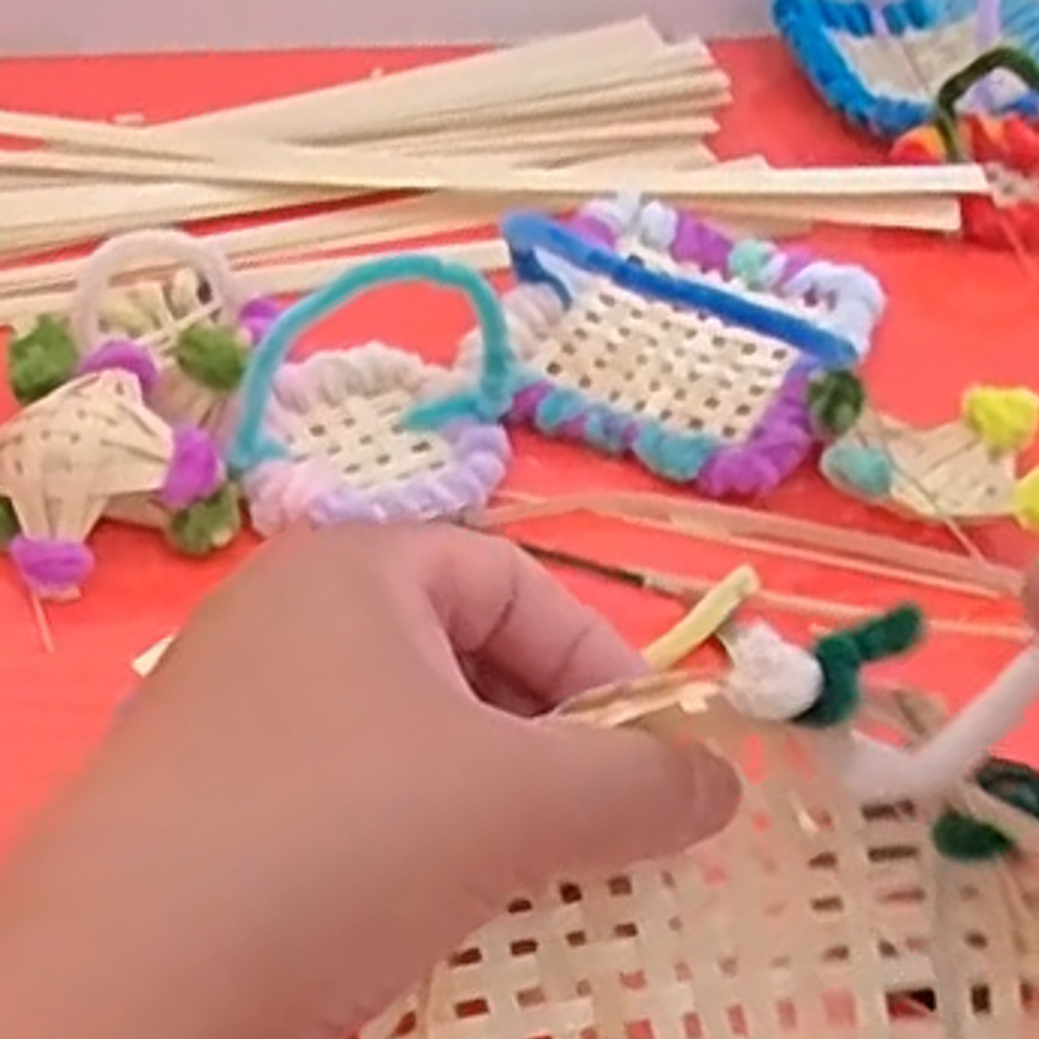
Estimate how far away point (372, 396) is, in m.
0.39
